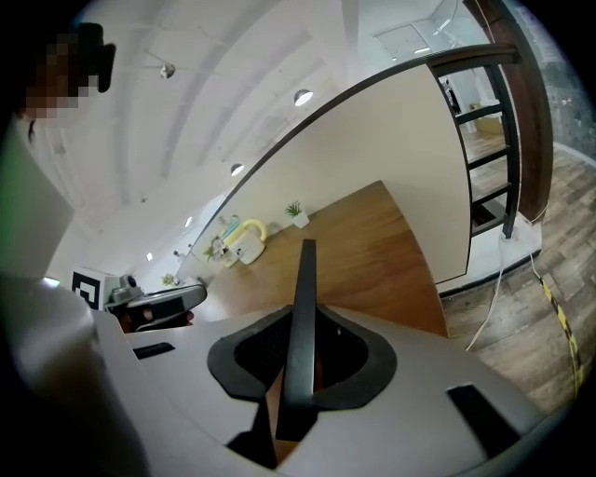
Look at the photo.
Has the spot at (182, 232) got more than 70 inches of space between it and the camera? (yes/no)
yes
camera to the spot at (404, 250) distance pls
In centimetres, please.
approximately 17.1 centimetres
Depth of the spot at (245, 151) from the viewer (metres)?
approximately 4.150 metres
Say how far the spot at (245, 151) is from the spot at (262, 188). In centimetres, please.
approximately 492.3 centimetres
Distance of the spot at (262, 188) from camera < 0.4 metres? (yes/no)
no
